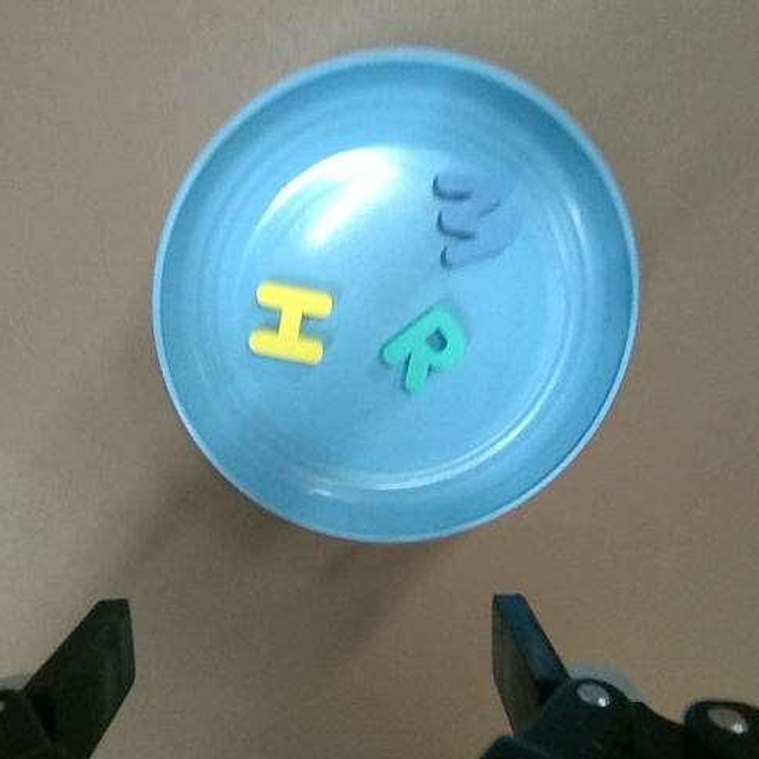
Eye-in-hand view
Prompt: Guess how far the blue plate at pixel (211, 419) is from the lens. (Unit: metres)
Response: Approx. 0.26 m.

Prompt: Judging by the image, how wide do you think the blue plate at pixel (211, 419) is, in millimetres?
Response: Approx. 196 mm.

